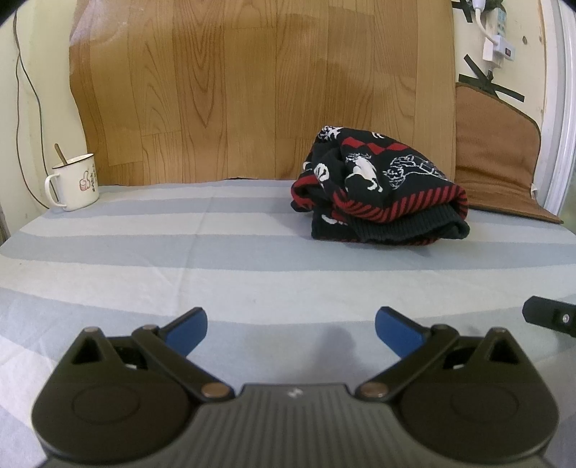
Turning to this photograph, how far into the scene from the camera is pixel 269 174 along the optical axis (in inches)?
21.01

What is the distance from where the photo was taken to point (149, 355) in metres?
0.07

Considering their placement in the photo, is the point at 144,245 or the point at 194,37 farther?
the point at 194,37

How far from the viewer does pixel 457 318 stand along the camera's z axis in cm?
19.0

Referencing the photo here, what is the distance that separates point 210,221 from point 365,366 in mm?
248

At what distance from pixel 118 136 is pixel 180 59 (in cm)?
21.6

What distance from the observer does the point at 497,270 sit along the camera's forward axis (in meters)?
0.25

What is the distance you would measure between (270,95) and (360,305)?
0.44 meters

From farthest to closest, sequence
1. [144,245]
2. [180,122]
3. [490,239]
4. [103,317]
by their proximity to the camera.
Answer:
[180,122] > [490,239] > [144,245] > [103,317]

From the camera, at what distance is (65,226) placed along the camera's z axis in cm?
30.1

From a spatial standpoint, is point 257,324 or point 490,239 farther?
point 490,239

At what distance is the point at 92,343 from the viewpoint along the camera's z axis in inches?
2.75

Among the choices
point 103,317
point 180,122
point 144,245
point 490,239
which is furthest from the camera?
point 180,122

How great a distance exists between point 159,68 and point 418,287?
1.900 ft

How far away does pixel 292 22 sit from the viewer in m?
0.38

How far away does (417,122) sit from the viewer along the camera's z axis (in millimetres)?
485

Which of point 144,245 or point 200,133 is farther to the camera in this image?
point 200,133

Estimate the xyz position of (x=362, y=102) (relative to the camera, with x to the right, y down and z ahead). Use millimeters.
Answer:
(137, -295, 468)

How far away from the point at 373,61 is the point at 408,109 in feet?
0.41

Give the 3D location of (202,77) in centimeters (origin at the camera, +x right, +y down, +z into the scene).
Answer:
(-17.8, -33.8, 42.7)

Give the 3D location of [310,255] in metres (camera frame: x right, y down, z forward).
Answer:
(0.016, 0.005, 0.264)

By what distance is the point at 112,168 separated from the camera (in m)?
0.49

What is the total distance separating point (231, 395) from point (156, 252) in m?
0.25
